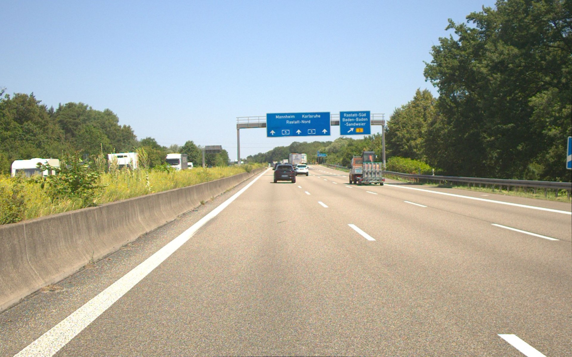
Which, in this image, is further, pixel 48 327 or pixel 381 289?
pixel 381 289

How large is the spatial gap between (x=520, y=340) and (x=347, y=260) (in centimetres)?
773

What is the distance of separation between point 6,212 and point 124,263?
3849 mm

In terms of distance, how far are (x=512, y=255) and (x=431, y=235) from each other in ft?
16.5

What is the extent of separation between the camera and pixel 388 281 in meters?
13.7

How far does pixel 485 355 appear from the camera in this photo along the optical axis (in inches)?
328

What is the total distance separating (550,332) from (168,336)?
351cm

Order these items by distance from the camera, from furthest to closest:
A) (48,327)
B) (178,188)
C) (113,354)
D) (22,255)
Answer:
1. (178,188)
2. (22,255)
3. (48,327)
4. (113,354)

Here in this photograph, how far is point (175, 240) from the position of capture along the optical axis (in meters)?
20.8

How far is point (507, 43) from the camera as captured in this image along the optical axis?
73113 millimetres

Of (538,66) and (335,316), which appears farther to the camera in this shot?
(538,66)

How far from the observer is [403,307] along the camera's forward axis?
11.2m

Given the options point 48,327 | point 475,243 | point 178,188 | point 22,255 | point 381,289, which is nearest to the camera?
point 48,327

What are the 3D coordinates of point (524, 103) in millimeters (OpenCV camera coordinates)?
(16510, -4867, 70186)

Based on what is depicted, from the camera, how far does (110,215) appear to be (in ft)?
58.4

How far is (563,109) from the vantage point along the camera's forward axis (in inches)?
2627

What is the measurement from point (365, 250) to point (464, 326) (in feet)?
28.9

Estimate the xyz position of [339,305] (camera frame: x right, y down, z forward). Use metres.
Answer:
(0.60, 1.42, 11.10)

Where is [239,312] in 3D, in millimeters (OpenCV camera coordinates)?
(-463, 1427, 10649)

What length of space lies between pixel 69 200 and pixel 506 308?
8.64 metres

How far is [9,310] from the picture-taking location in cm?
1046

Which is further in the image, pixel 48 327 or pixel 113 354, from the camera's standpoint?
pixel 48 327

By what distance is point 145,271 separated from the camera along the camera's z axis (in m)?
14.7
